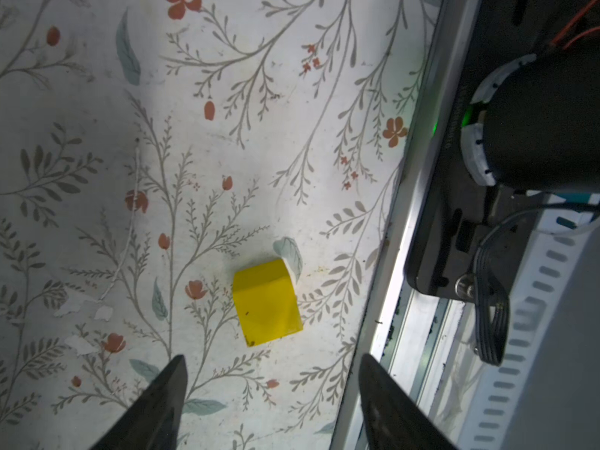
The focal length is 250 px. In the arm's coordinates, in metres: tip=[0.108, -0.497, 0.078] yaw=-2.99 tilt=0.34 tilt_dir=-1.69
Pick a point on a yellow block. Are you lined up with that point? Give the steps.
Yellow block: pixel (263, 291)
Where the gripper would land: (264, 324)
Error right in the image ≈ -0.001 m
Error up in the image ≈ 0.016 m
Image right, in the arm's axes = (cos(yaw), sin(yaw)) = (cos(-2.99), sin(-2.99)) = (-0.989, -0.151)
Image up, in the arm's axes = (-sin(yaw), cos(yaw)) = (0.151, -0.989)
Move = error right · image right + error up · image up = -0.001 · (-0.989, -0.151) + 0.016 · (0.151, -0.989) = (0.003, -0.016) m
Goal = tip + move = (0.108, -0.497) + (0.003, -0.016) = (0.111, -0.513) m
Length of the move = √(0.003² + (-0.016)²) = 0.016 m
Lined up (within 0.02 m)? 0.016 < 0.02, so yes
